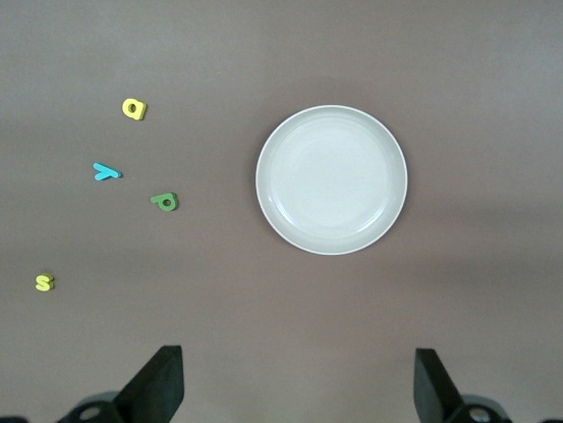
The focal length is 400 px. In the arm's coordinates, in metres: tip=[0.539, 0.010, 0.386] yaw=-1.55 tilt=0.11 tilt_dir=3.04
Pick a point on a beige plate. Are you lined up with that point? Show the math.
Beige plate: pixel (331, 180)
Spot straight below the gripper: (321, 194)
Error right in the image ≈ 0.014 m
Error up in the image ≈ 0.018 m
Image right, in the arm's axes = (cos(yaw), sin(yaw)) = (cos(-1.55), sin(-1.55)) = (0.021, -1.000)
Image up, in the arm's axes = (-sin(yaw), cos(yaw)) = (1.000, 0.021)
Move = error right × image right + error up × image up = 0.014 × (0.021, -1.000) + 0.018 × (1.000, 0.021) = (0.018, -0.014) m
Target = tip + move = (0.539, 0.010) + (0.018, -0.014) = (0.557, -0.004) m
Length of the move = √(0.018² + (-0.014)²) = 0.023 m
Lined up (within 0.02 m)? 0.023 ≥ 0.02, so no
